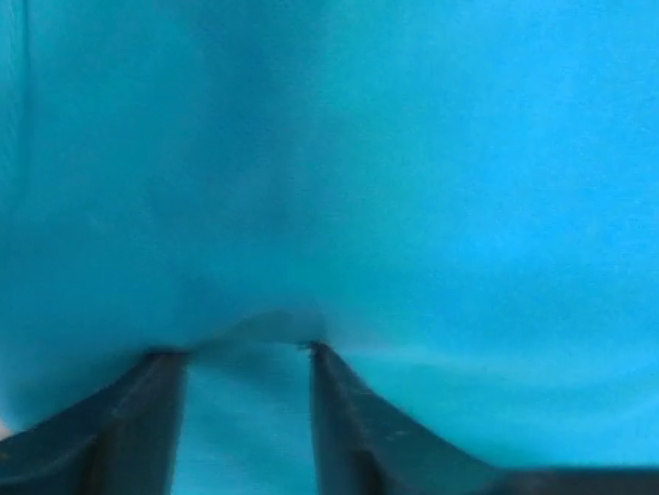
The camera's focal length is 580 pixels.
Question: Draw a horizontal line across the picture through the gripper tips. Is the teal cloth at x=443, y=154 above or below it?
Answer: above

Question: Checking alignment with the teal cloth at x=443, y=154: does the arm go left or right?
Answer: right

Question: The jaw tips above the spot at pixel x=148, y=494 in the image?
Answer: yes

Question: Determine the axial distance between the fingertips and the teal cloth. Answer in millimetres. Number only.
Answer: 25

